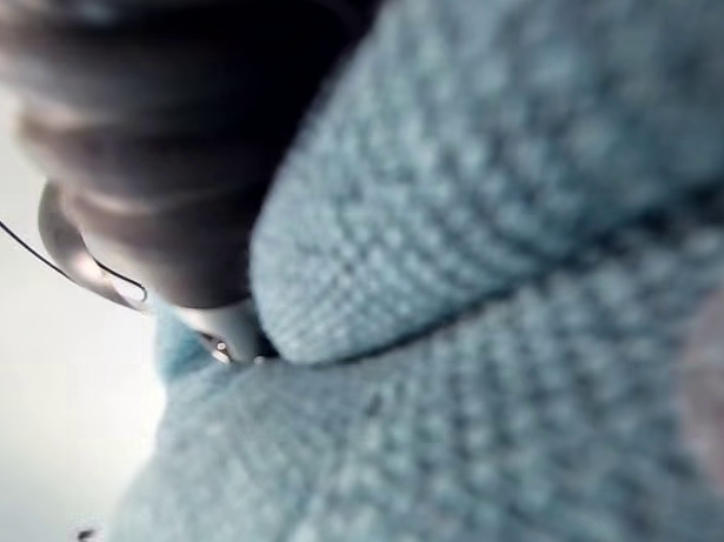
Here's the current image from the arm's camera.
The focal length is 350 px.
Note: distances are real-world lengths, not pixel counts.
| distance between point column 623, row 528 and point column 343, row 303 | 5.3 centimetres |
| more remote of point column 623, row 528 and point column 334, row 401 | Point column 334, row 401 |
| point column 329, row 456 distance from lens | 6.4 centimetres |
| far object point column 289, row 494 vs point column 211, row 401 | Point column 211, row 401 |
| point column 343, row 303 depth | 7.2 centimetres |
